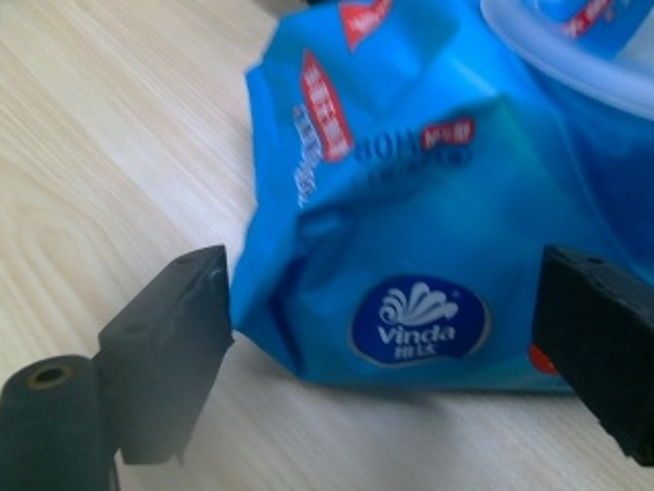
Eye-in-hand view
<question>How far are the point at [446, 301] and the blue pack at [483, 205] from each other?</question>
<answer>~2.7 cm</answer>
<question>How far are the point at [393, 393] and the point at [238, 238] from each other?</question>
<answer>~7.8 cm</answer>
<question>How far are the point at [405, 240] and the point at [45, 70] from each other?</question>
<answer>~19.5 cm</answer>
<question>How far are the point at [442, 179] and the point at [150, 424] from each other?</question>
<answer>~7.4 cm</answer>
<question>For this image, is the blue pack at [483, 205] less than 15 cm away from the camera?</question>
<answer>Yes</answer>
